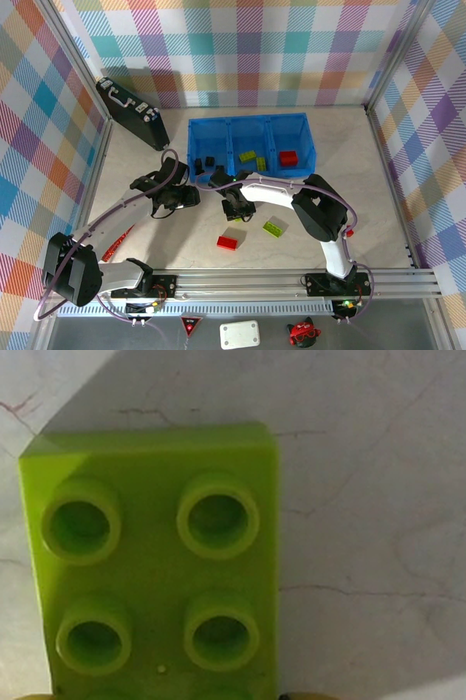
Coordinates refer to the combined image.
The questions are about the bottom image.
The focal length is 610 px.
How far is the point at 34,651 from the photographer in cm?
9.2

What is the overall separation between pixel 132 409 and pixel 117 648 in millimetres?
31

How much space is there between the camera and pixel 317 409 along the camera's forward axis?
8.1cm

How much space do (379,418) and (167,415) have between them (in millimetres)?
28

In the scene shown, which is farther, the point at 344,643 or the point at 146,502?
the point at 344,643

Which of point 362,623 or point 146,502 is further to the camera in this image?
point 362,623

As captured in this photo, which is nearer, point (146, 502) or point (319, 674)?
point (146, 502)

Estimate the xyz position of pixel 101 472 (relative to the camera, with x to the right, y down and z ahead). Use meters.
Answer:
(-0.016, -0.006, 0.070)

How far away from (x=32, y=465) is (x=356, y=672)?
0.195ft

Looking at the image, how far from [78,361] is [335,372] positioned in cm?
3.3

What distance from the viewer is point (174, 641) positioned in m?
0.080

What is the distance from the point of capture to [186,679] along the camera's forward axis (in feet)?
0.270

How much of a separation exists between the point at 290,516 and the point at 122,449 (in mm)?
27

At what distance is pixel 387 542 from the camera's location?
89 mm

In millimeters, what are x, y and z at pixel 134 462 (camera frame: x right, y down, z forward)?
(-12, -7, 70)

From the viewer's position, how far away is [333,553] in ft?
0.293

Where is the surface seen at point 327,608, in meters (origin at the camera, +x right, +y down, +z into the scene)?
(0.014, 0.012, 0.093)

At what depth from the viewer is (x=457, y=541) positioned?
0.090 meters

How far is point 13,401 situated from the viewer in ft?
0.251

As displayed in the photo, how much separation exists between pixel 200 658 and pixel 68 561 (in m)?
0.021

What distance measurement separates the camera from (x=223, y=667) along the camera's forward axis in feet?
0.255
